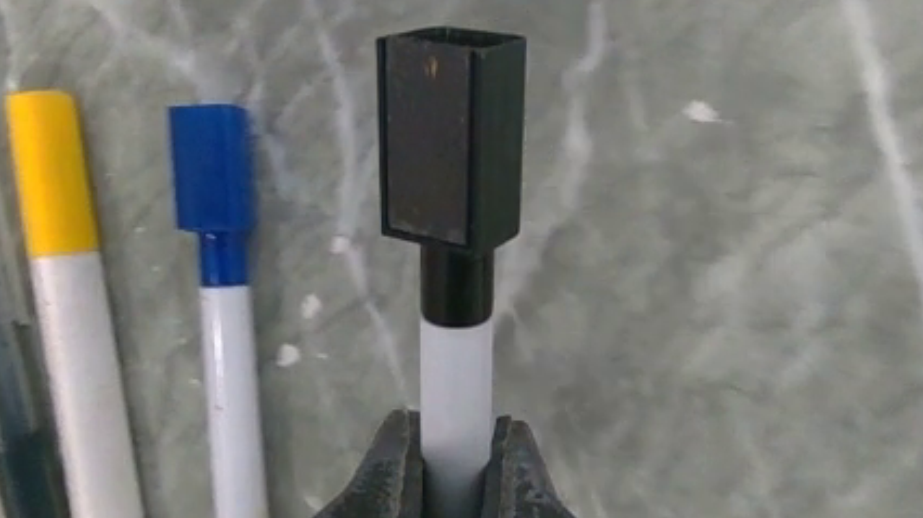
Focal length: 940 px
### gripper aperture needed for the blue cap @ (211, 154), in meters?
0.013 meters

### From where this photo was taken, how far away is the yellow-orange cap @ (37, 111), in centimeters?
17.1 centimeters

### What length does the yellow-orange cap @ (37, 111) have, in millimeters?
30 millimeters

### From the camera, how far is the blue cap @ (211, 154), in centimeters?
16.9 centimeters

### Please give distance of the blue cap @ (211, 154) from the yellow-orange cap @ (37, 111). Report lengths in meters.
0.034 meters

